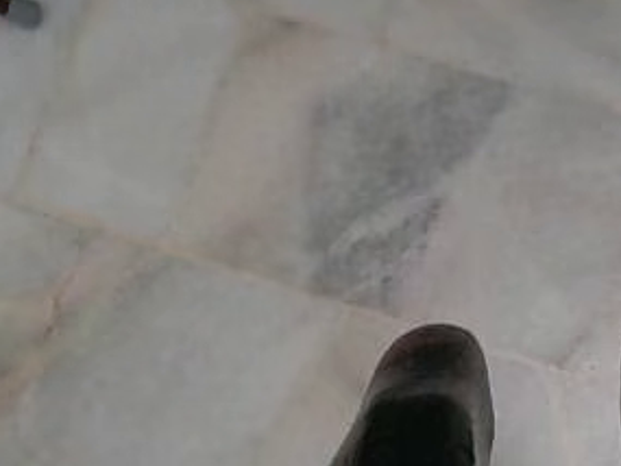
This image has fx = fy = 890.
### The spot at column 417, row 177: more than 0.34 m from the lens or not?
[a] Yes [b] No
a

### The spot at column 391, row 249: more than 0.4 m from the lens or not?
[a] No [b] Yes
b

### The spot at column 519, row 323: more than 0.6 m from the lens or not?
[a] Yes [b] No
a

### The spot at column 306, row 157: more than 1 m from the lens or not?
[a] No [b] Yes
a

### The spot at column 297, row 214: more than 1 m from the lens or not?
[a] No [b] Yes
a

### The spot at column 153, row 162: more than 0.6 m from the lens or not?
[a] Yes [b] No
a

